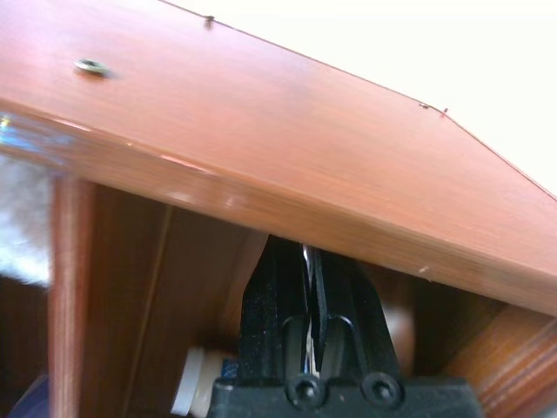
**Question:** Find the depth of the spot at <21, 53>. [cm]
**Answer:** Around 7 cm.

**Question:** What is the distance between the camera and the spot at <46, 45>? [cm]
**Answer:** I'd say 8 cm.

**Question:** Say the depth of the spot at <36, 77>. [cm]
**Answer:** Roughly 6 cm from the viewpoint.

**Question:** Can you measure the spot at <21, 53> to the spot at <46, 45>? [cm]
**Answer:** It's about 1 cm.

